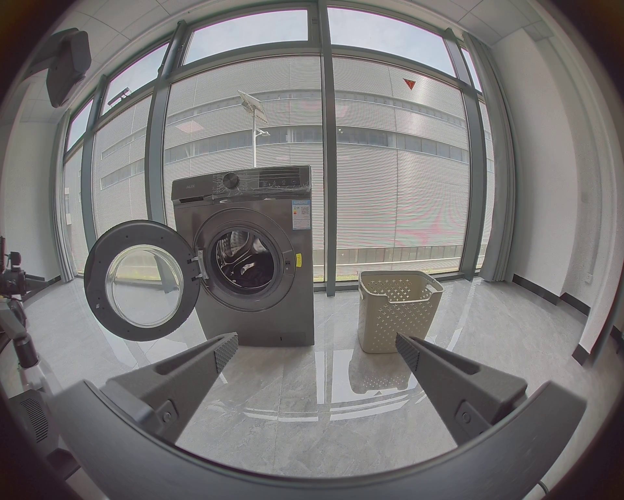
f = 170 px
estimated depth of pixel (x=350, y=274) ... 4.5 ft.
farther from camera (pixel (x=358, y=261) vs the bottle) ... Not found.
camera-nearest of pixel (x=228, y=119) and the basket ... The basket.
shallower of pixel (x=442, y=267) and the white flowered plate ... White flowered plate not visible.
